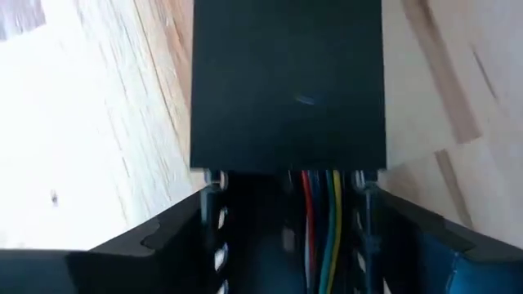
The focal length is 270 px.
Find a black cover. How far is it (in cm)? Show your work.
Pixel: (289, 106)
Endpoints: (192, 85), (382, 85)
Apparent size = 382 − 192 = 190 px
Real size ≈ 5.3 cm
Distance = focal length × real size / apparent size = 270 × 5.3 / 190 = 7.5 cm
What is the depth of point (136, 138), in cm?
13.0
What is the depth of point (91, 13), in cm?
13.5
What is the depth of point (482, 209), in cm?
10.9
